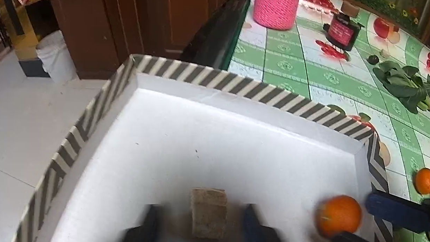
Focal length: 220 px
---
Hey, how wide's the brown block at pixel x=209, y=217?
1.8 cm
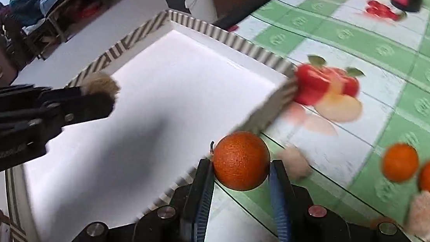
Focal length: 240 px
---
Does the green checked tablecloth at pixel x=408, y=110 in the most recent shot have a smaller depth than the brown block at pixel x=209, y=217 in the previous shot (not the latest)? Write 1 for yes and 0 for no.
0
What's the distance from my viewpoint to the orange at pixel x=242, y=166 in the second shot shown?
11.5 cm
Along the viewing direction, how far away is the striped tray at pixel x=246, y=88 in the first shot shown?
16.2 cm
